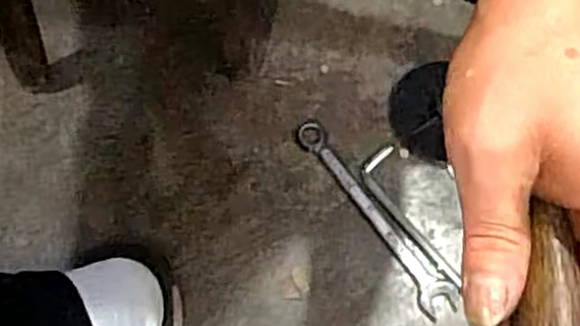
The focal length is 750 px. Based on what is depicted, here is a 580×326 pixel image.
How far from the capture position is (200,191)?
0.688 m

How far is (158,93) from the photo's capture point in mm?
713

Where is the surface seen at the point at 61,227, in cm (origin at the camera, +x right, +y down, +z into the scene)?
(-20.0, 5.7, 66.9)

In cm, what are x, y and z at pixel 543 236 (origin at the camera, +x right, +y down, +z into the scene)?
(8.8, 2.6, 25.9)

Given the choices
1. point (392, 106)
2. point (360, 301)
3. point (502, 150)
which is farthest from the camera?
point (392, 106)

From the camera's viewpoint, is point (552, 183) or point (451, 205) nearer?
point (552, 183)

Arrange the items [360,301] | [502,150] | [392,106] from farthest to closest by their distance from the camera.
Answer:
1. [392,106]
2. [360,301]
3. [502,150]

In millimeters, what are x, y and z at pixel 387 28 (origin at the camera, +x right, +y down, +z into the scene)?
(97, -135, 747)

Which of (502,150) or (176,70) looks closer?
(502,150)

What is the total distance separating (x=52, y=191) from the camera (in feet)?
2.245

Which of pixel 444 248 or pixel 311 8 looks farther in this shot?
pixel 311 8

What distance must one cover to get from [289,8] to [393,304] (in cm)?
31.1

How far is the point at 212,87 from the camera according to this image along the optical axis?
0.720m

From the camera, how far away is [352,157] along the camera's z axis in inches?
27.66

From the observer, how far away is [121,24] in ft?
2.394

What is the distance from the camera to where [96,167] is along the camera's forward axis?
2.271 feet

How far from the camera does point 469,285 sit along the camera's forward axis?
0.257m

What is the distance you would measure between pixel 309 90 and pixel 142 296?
26.7 centimetres

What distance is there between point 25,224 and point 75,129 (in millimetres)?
98

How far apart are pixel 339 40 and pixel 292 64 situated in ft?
0.176

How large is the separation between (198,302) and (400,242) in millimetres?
184

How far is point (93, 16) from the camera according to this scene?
2.405ft

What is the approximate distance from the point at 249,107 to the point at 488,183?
0.484m
